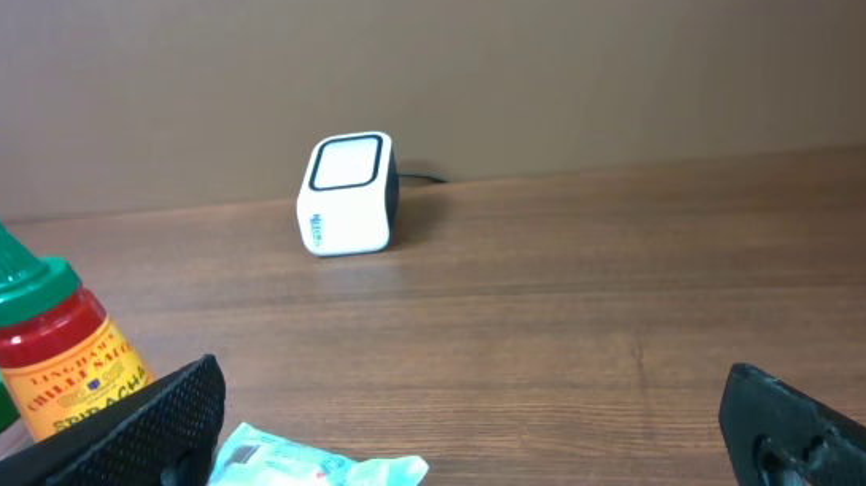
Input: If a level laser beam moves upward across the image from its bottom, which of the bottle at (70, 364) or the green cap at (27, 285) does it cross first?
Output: the bottle
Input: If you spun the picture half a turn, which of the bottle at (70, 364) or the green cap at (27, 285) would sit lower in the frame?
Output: the green cap
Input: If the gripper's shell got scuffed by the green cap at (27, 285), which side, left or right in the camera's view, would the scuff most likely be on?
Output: left
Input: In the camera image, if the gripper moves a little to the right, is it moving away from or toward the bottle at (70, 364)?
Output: away from
